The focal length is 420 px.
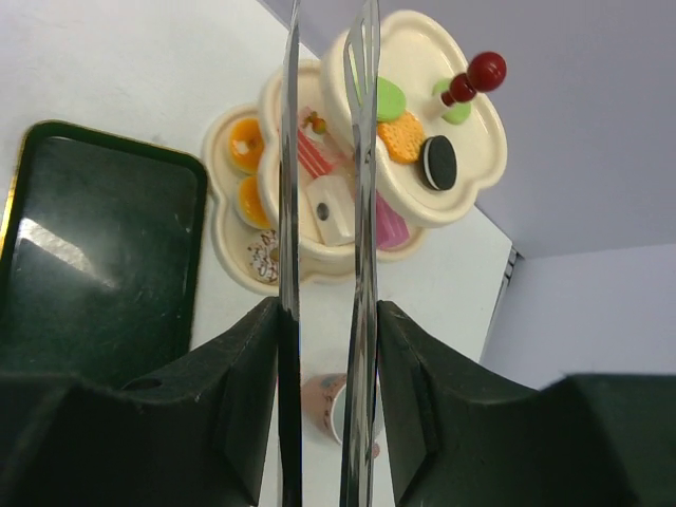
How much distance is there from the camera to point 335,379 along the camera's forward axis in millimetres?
481

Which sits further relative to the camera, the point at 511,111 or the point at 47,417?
the point at 511,111

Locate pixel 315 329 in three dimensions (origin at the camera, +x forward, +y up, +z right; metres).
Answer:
(0.566, -0.105, -0.028)

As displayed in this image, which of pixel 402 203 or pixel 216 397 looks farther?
pixel 402 203

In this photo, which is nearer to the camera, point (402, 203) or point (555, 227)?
point (402, 203)

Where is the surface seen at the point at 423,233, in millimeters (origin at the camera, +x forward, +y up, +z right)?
(491, 21, 103)

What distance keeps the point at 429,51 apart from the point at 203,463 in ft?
1.360

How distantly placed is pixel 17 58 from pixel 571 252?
2.868 feet

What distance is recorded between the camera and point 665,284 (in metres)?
0.626

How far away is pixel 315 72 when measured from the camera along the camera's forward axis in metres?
0.427

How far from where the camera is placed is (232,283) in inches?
20.12

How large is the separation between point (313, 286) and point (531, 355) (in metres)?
0.431

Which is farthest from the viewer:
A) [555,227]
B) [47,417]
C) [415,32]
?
[555,227]

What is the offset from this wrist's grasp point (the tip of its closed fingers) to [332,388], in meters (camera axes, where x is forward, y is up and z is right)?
(0.319, -0.135, -0.001)

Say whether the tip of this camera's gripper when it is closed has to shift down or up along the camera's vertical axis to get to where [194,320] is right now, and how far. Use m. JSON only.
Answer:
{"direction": "down", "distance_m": 0.060}

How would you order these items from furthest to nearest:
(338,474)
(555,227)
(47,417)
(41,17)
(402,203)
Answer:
1. (555,227)
2. (338,474)
3. (41,17)
4. (402,203)
5. (47,417)

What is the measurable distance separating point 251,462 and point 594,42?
21.73 inches

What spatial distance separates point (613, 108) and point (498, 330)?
45.2cm

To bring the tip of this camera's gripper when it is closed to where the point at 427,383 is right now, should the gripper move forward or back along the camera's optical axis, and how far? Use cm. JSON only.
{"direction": "back", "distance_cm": 7.6}

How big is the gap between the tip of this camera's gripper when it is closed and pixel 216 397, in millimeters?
86

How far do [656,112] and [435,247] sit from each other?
345mm

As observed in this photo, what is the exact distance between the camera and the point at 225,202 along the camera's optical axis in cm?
50.3

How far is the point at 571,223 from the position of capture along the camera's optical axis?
0.717 metres

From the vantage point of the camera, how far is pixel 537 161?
0.635 meters

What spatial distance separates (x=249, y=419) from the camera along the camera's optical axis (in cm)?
8.9

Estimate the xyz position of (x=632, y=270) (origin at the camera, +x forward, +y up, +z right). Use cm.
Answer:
(67.8, -3.1, 48.8)

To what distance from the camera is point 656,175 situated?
564 millimetres
